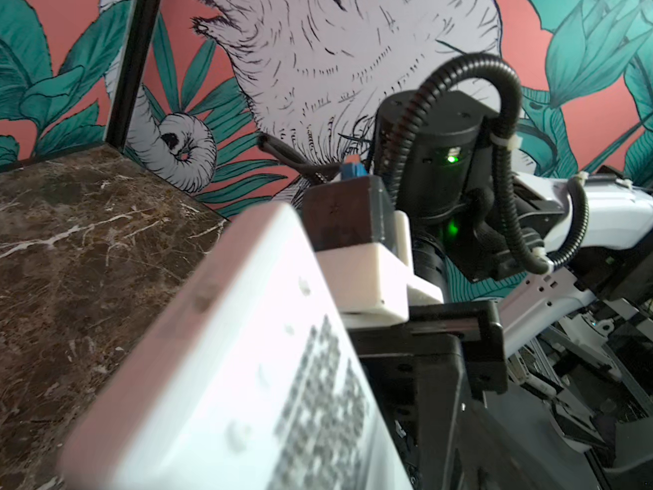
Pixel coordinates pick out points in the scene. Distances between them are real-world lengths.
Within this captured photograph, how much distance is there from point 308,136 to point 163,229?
336mm

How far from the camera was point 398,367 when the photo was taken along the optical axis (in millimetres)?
166

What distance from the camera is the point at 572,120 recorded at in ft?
2.007

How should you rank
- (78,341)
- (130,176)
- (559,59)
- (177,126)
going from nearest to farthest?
(78,341), (559,59), (130,176), (177,126)

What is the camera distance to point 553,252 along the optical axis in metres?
0.283

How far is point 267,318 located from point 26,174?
0.699 meters

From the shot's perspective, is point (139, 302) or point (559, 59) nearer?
point (139, 302)

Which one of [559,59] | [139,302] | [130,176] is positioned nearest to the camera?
[139,302]

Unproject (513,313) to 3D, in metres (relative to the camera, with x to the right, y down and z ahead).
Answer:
(0.247, 0.083, 0.448)

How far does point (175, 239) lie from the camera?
61.4 cm

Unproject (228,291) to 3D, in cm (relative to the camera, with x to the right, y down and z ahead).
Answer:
(-1.5, 0.7, 5.2)

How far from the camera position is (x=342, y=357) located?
0.077 metres

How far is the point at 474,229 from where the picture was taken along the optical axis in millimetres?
226

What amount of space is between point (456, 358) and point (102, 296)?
1.582ft

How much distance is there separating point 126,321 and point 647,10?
0.909 metres

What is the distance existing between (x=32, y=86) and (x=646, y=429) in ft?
5.691

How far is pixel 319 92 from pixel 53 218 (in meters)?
0.500

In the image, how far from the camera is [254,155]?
0.745 metres

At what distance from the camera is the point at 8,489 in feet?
0.969

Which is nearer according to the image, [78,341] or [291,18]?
[78,341]

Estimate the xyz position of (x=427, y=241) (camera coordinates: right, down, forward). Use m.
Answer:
(0.065, -0.003, 0.215)

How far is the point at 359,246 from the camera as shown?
106 millimetres

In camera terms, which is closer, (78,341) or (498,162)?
(498,162)
